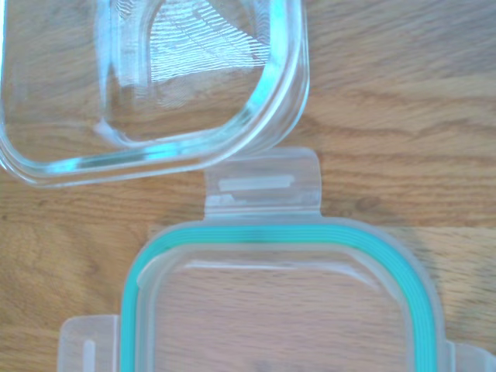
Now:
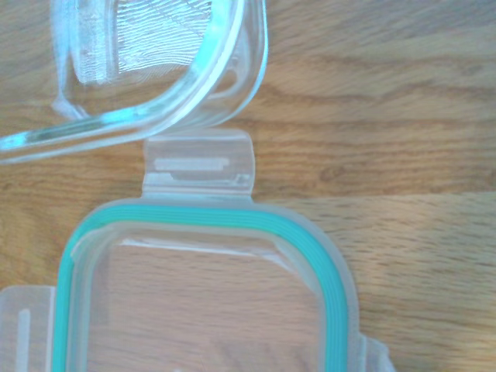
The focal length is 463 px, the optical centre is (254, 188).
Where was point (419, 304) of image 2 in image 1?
[453, 333]
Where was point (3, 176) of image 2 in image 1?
[39, 192]
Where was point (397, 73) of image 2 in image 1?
[434, 110]
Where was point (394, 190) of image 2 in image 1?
[429, 221]
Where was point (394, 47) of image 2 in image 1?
[431, 86]
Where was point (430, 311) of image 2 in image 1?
[463, 339]
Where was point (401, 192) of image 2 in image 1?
[437, 224]
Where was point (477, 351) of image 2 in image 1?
out of view
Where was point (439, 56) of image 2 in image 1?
[475, 97]
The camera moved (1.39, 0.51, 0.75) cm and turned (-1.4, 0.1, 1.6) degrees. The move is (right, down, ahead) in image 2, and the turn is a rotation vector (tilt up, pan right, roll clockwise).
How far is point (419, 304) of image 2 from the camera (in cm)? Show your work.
In image 1: (453, 333)
Lens distortion: small
With the camera's turn undone = (453, 333) rotated by (1.4, -0.1, -1.6) degrees = (454, 315)
Parallax in x = 454 - 419 = 35 px
Pixels from centre = 454 - 254 = 200 px
Depth = (focal length * move right - pixels from centre * move ahead) / parallax = (463 * 1.39 - 200 * 0.75) / 35 = (643.57 - 150) / 35 = 493.57 / 35 = 14.1 cm
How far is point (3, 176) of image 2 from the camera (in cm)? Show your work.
In image 1: (39, 192)
Lens distortion: small
With the camera's turn undone = (39, 192) rotated by (1.4, -0.1, -1.6) degrees = (38, 187)
Parallax in x = 38 - 3 = 35 px
Pixels from centre = 38 - 254 = -216 px
Depth = (focal length * move right - pixels from centre * move ahead) / parallax = (463 * 1.39 - (-216) * 0.75) / 35 = (643.57 - (-162)) / 35 = 805.57 / 35 = 23.0 cm
